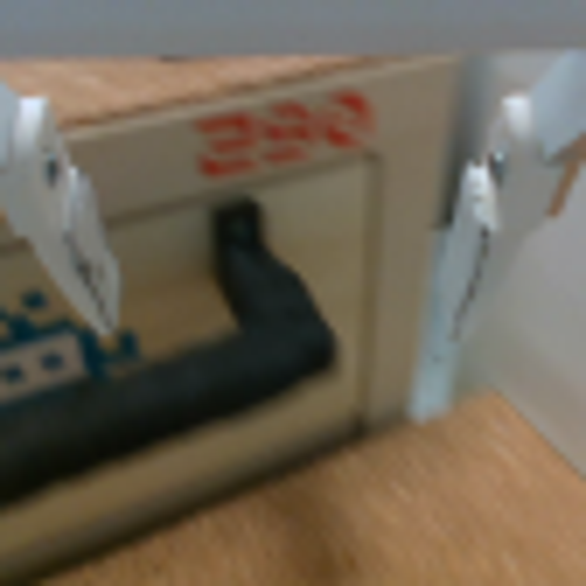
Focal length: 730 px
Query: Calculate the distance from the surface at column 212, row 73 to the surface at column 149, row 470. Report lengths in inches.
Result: Close to 7.7 in.
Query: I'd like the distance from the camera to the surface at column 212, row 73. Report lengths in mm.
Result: 298 mm.
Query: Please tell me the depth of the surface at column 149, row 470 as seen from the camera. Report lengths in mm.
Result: Maybe 369 mm.
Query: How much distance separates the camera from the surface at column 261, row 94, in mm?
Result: Estimated at 286 mm.
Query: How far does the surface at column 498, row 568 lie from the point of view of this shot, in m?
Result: Looks like 0.372 m.
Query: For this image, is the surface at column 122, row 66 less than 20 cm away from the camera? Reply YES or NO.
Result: NO
